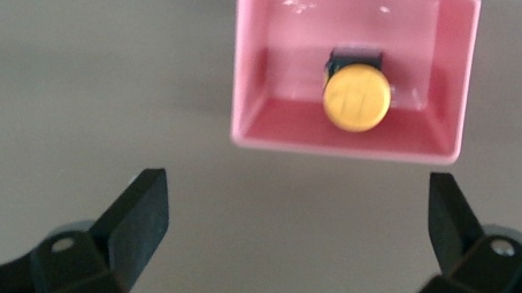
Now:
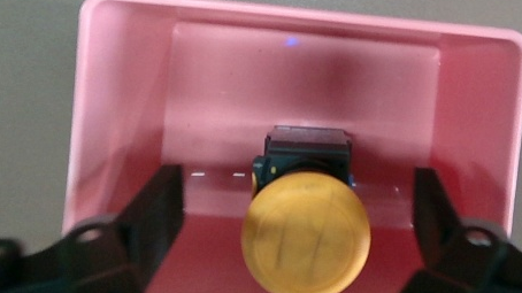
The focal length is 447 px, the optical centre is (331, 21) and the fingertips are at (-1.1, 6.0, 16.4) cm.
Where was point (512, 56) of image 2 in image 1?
[470, 7]
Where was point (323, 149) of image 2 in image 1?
[365, 57]
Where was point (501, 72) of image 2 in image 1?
[466, 16]
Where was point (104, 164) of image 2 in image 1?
[248, 64]
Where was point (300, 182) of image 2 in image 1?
[353, 69]
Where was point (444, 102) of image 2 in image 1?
[439, 32]
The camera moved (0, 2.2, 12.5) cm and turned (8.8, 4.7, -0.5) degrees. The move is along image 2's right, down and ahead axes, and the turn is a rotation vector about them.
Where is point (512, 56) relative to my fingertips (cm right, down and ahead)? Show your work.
In image 1: (470, 7)
Lens distortion: small
With the camera's turn undone = (470, 7) rotated by (-8.8, -4.7, 0.5) degrees = (431, 77)
Parallax in x = 431 - 512 = -81 px
Pixels from centre = 431 - 331 = 100 px
Depth = (focal length · move right - pixels from centre · move ahead) / parallax = (447 · 0 - 100 · 12.5) / (-81) = (0 - 1250) / (-81) = -1250 / (-81) = 15.4 cm
Right of the camera = (x - centre x) · depth / focal length = (512 - 331) · 15.4 / 447 = 6.2 cm
Down from the camera = (y - centre y) · depth / focal length = (56 - 21) · 15.4 / 447 = 1.2 cm
Offset = (right, down, depth) - fingertips = (6.2, 1.2, 15.4) - (-1.1, 6.0, 16.4) = (7.3, -4.8, -1.0) cm
Between the fingers? no
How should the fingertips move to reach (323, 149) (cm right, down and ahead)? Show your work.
In image 1: (365, 57)
Lens distortion: small, but the shift is too small to rely on once the turn is undone
Depth by eye ≈ 16.9 cm
Right of the camera = (x - centre x) · depth / focal length = (323 - 331) · 16.9 / 447 = -0.3 cm
Down from the camera = (y - centre y) · depth / focal length = (149 - 21) · 16.9 / 447 = 4.8 cm
Offset = (right, down, depth) - fingertips = (-0.3, 4.8, 16.9) - (-1.1, 6.0, 16.4) = (0.8, -1.2, 0.5) cm
Between the fingers? maybe
